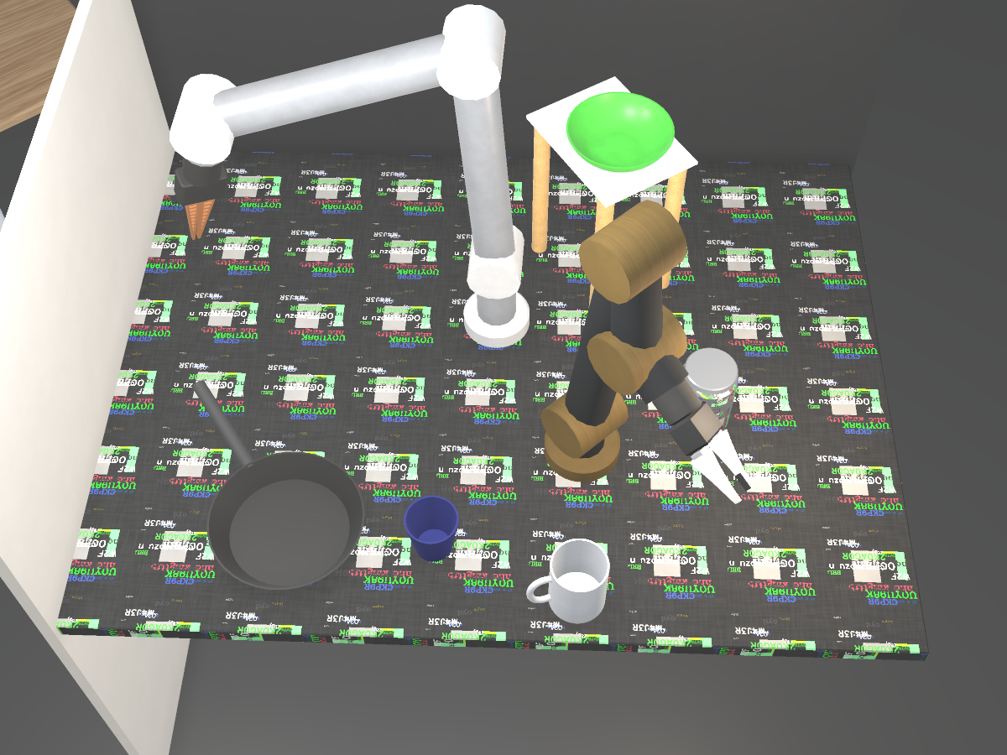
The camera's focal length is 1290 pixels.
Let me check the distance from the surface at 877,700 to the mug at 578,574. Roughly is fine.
Approximately 1.0 meters.
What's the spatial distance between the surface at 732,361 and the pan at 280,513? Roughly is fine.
Approximately 0.7 meters.
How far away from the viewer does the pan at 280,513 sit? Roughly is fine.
Approximately 2.0 meters.
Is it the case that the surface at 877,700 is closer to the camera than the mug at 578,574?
Nope.
